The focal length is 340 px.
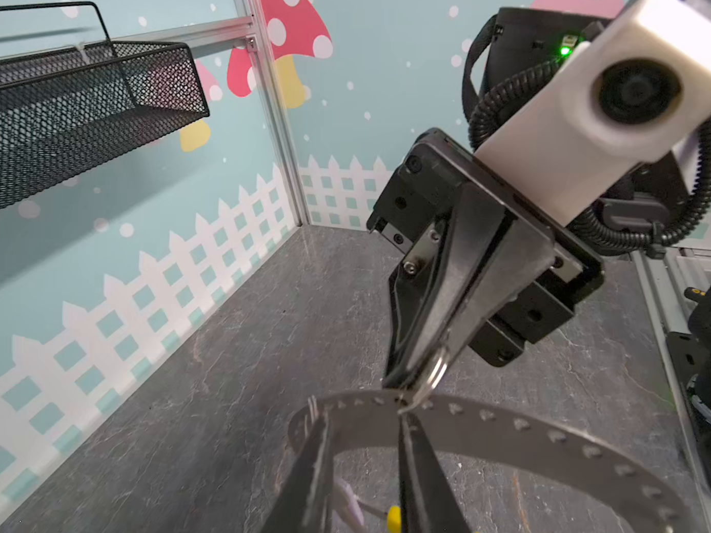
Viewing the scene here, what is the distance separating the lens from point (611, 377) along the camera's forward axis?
442 mm

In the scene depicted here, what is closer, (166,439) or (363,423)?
(363,423)

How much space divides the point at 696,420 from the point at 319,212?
772 millimetres

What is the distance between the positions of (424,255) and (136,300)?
0.581 metres

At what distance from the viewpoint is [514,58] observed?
18.3cm

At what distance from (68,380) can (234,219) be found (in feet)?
1.214

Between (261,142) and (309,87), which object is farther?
(261,142)

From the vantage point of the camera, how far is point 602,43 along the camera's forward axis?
0.300ft

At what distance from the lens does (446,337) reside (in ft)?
0.366

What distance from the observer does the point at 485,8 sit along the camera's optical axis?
0.517 m

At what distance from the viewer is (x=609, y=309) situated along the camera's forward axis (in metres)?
0.521

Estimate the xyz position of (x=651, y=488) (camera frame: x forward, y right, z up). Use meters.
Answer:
(0.103, 0.087, -0.060)

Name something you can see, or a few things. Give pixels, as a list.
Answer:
- band [503,423]
- lilac tag [349,507]

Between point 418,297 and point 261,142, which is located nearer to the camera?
point 418,297

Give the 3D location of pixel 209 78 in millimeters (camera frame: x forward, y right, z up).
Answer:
(635, -275, 335)

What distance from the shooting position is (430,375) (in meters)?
0.105

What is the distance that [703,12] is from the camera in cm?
8.2

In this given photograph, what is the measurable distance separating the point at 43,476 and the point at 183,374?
19.7 cm
